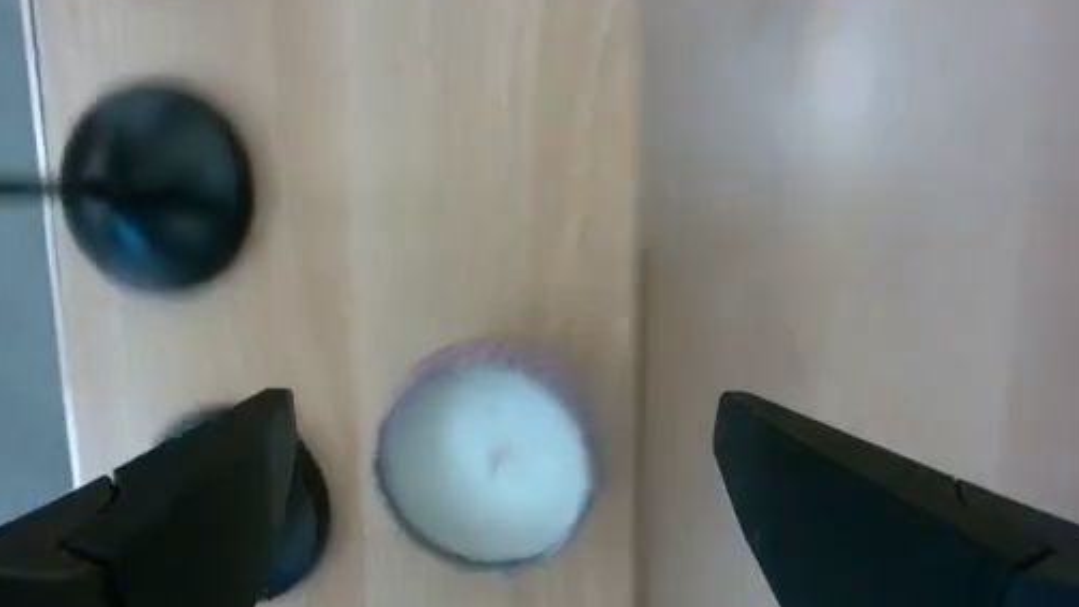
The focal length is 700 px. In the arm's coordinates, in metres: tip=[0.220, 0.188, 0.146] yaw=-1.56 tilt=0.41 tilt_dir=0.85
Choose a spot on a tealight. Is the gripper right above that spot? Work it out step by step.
Tealight: at (485, 455)
Spot straight below the gripper: (576, 346)
Error right in the image ≈ -0.023 m
Error up in the image ≈ -0.031 m
Image right, in the arm's axes = (cos(yaw), sin(yaw)) = (cos(-1.56), sin(-1.56)) = (0.011, -1.000)
Image up, in the arm's axes = (-sin(yaw), cos(yaw)) = (1.000, 0.011)
Move = error right · image right + error up · image up = -0.023 · (0.011, -1.000) + (-0.031) · (1.000, 0.011) = (-0.031, 0.023) m
Goal = tip + move = (0.220, 0.188) + (-0.031, 0.023) = (0.189, 0.211) m
Length of the move = √((-0.031)² + 0.023²) = 0.039 m
Lined up (within 0.02 m)? 0.039 ≥ 0.02, so no
